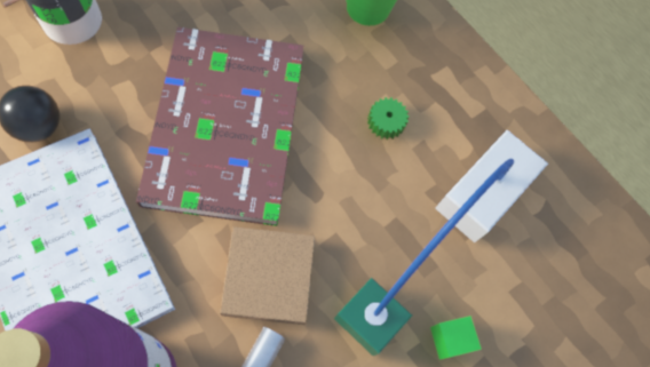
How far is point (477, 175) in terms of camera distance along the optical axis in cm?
66.9

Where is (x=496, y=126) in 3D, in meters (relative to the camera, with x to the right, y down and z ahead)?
(0.224, -0.074, 0.752)

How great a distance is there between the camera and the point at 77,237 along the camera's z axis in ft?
2.06

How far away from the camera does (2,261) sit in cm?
61.2

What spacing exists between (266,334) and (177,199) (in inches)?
7.34

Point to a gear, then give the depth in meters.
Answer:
(388,118), 0.717 meters

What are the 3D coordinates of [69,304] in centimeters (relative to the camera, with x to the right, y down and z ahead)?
(-18.0, 8.6, 39.1)

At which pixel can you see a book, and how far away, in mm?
[61,236], 628 mm

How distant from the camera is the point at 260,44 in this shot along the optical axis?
29.06 inches

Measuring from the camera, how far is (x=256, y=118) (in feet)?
2.29

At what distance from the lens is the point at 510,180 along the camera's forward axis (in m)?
0.67

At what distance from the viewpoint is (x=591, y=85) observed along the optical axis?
4.999ft

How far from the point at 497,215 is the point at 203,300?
350mm

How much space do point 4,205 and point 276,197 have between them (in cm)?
31.0

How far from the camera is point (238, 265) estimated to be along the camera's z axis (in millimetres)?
629

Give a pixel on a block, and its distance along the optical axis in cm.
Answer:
[456,337], 60.9 cm
